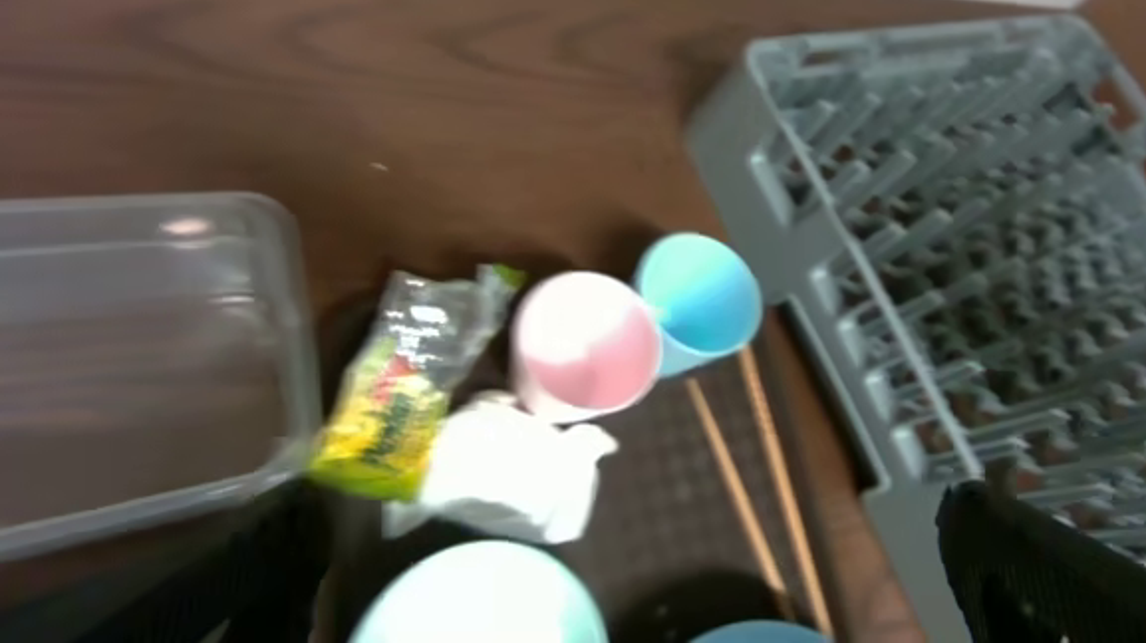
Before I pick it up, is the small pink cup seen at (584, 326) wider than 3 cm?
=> yes
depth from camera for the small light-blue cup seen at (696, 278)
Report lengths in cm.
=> 40.5 cm
